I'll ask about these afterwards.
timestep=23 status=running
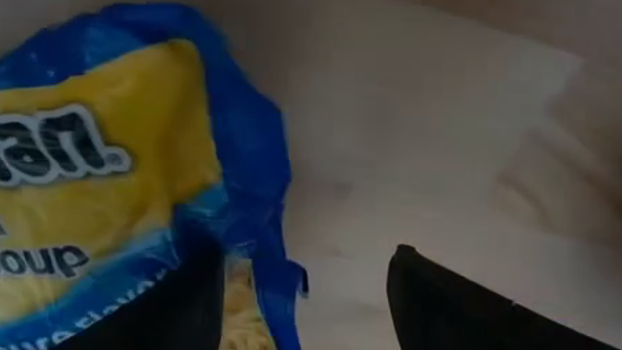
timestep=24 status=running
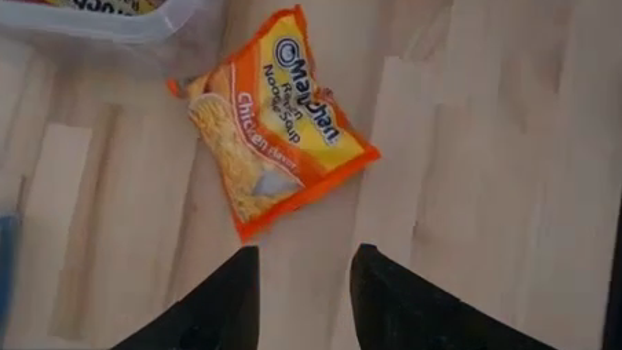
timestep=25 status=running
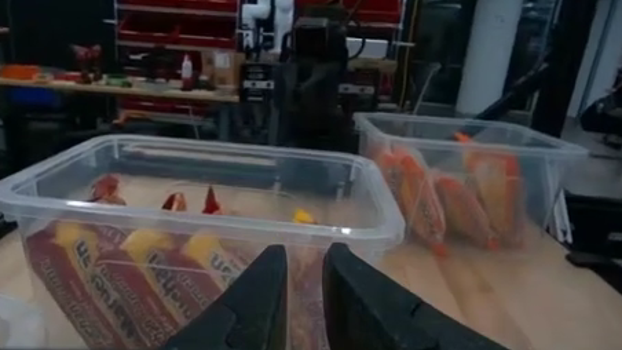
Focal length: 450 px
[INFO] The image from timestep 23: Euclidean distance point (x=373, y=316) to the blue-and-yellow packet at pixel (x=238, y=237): 8.4 centimetres
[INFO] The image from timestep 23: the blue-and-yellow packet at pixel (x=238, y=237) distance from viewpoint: 9.9 centimetres
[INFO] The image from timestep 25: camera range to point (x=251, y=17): 279.0 centimetres
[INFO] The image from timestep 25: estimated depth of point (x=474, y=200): 58.3 centimetres
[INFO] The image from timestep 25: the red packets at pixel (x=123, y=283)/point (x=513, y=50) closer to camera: The red packets at pixel (x=123, y=283)
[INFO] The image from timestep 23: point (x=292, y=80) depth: 10.5 centimetres
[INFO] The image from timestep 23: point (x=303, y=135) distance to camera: 11.5 centimetres
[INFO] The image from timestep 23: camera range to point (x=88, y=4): 9.2 centimetres
